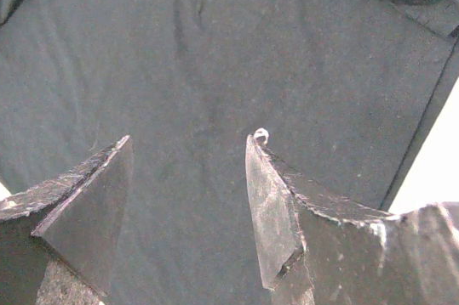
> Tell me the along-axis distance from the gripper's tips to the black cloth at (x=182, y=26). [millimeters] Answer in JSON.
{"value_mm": 189}
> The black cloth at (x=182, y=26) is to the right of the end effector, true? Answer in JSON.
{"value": false}
